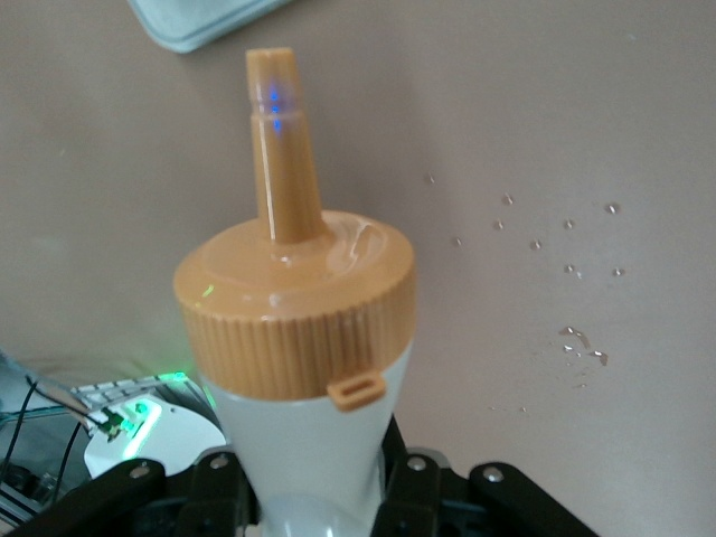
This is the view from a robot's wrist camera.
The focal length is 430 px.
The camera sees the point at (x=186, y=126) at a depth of 14.8 inches.
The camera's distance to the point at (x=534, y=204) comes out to 14.6 inches.
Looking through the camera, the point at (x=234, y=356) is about 2.7 inches away.
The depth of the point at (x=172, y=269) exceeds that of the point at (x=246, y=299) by 16.1 inches.
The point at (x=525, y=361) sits 19.0 inches from the camera.
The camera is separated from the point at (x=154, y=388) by 24.5 inches.
